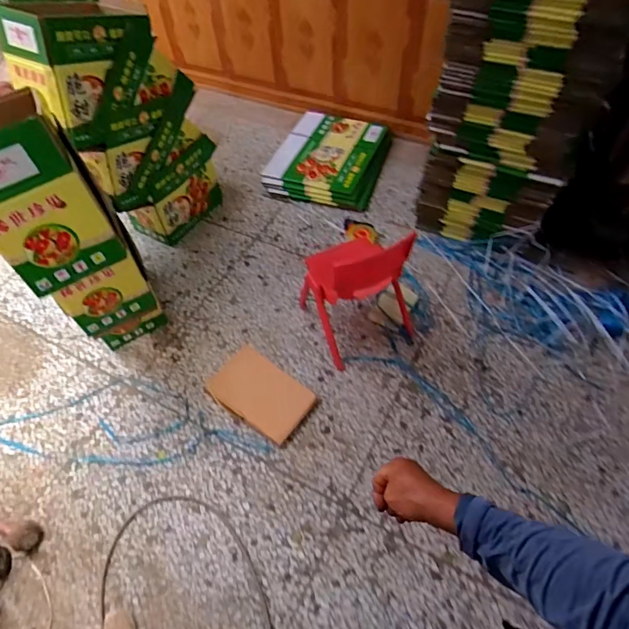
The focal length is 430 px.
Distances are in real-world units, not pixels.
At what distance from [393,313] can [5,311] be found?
59.83 inches

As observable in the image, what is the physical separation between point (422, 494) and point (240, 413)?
39.56 inches

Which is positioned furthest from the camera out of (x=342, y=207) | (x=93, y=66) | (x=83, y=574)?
(x=342, y=207)

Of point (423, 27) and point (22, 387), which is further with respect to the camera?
point (423, 27)

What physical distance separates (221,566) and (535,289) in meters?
1.517

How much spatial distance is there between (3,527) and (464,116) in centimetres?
203.1

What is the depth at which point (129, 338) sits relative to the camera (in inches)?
63.43

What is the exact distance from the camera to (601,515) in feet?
3.967

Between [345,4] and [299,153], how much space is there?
0.699 meters

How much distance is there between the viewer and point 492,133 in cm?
160.4

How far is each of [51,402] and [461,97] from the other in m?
1.802

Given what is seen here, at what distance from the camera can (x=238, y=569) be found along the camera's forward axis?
1.200 m

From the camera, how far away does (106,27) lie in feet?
4.364

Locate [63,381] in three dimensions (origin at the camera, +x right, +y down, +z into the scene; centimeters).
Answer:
(-89.0, 23.8, 154.2)

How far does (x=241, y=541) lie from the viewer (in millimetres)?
1242

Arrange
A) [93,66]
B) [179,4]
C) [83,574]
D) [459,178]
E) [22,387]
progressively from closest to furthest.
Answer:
[83,574], [93,66], [22,387], [459,178], [179,4]

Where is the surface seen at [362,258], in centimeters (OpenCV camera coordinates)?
(14.3, -16.6, 128.9)

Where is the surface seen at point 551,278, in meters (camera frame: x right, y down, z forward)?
(0.980, -0.151, 1.794)

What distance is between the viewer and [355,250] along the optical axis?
1.317 meters

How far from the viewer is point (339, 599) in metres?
1.149

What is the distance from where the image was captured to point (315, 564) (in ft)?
3.942

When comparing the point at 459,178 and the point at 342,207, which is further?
the point at 342,207
